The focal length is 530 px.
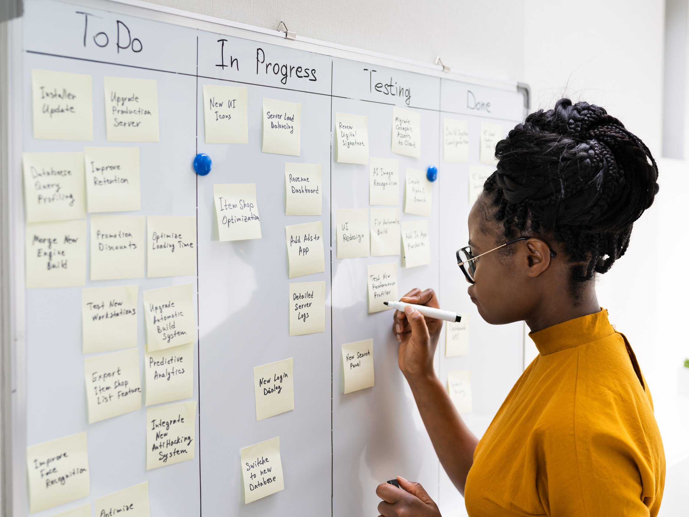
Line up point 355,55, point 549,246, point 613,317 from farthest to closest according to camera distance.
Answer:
1. point 613,317
2. point 355,55
3. point 549,246

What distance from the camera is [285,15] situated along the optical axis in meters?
1.02

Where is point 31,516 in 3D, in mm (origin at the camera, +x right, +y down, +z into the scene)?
(-453, 374, 772)

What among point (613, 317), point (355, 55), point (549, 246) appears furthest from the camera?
point (613, 317)

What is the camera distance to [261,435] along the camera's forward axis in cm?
101

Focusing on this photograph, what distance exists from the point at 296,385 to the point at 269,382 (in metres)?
0.07

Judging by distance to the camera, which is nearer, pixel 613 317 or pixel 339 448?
pixel 339 448

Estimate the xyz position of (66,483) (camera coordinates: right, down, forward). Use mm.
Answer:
(-416, 336, 797)

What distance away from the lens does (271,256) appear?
100cm

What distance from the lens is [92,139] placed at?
80 cm

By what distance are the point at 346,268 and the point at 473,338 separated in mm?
471

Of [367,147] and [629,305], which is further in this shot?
[629,305]

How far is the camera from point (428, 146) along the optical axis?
126 centimetres

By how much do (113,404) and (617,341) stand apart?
0.84m

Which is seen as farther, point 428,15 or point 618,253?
point 428,15

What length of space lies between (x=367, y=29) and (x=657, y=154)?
1.56 meters

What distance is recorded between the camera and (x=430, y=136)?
126 centimetres

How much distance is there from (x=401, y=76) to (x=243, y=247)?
547 millimetres

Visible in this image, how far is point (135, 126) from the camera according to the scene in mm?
833

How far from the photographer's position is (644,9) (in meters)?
2.00

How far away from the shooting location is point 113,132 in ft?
2.66

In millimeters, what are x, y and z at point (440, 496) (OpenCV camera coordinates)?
(241, 600, 1337)

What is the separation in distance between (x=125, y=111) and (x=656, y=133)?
204 cm
